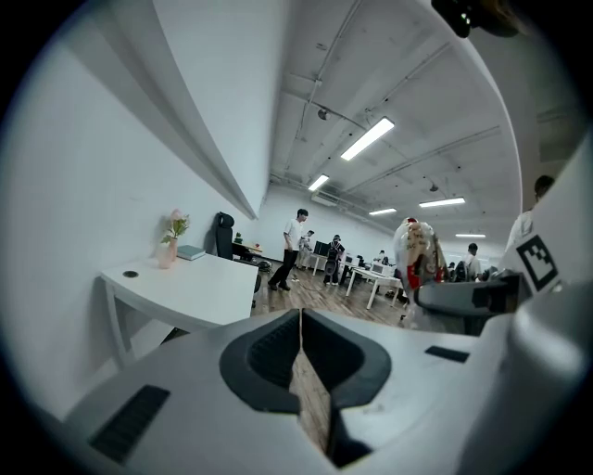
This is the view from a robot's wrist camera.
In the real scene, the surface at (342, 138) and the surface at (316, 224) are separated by 3.66 m, point to point.
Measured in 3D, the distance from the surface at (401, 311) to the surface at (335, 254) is 2.44 m.
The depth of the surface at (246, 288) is 0.68 m.
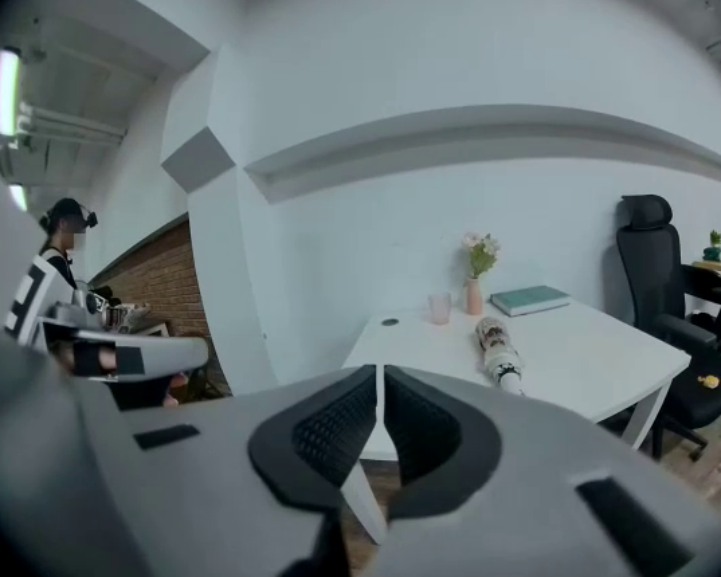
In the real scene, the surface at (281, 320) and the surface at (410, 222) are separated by 0.75 m, point to point.
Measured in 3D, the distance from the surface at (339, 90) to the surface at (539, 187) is 0.90 m.
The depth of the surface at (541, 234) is 0.64 m.
